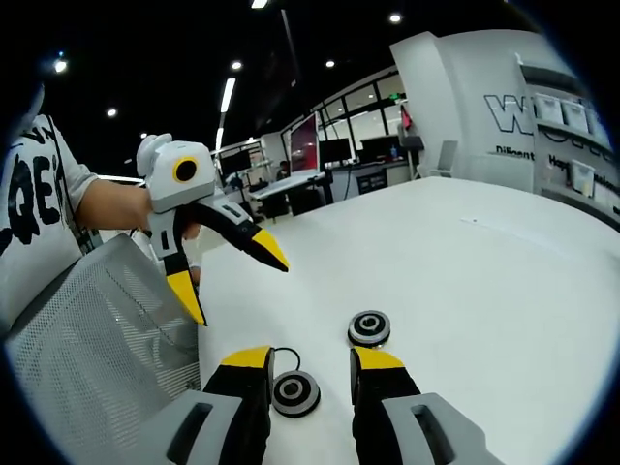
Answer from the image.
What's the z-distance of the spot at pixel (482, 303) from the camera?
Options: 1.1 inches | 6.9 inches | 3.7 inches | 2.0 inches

6.9 inches

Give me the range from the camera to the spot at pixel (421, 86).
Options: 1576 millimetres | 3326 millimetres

1576 millimetres

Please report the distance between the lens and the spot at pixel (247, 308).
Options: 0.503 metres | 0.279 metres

0.279 metres

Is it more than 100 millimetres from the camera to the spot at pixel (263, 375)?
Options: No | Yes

No

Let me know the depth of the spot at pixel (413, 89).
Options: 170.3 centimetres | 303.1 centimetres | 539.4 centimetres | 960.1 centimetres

170.3 centimetres

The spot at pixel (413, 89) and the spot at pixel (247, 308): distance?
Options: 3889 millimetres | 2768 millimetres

2768 millimetres

